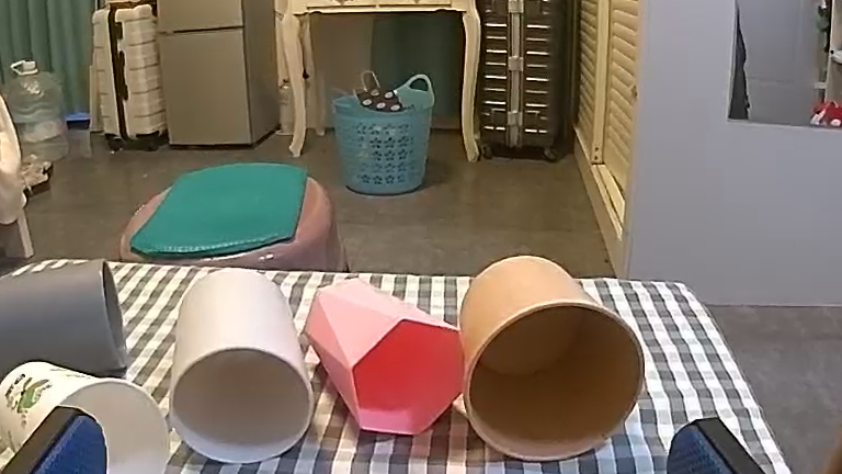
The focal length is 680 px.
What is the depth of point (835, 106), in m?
1.26
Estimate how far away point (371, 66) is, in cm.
279.8
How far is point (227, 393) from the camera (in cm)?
32.7
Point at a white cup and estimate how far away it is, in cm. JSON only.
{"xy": [240, 382], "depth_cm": 32.8}
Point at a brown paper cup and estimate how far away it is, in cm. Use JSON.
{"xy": [552, 367], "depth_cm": 36.9}
